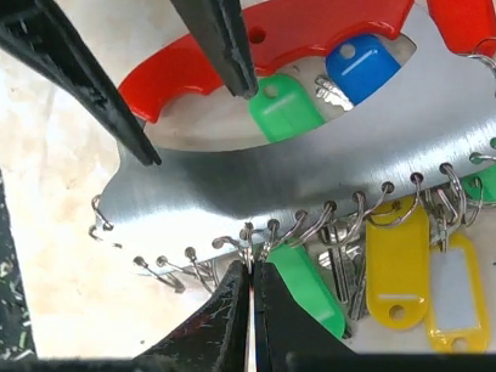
**Question:** Which vertical line of a 3x3 composition grid lies closer to the yellow key at pixel (456, 320): right or left?
**Answer:** Right.

**Question:** Sweeping the green tag at pixel (308, 288) away from the yellow key at pixel (456, 320) means moving it which way in the image, right or left?
**Answer:** Left.

**Question:** Looking from the bottom of the picture upward, is the tiny green plastic-headed key at pixel (283, 110) seen later than the yellow key at pixel (456, 320)?
**Answer:** Yes.

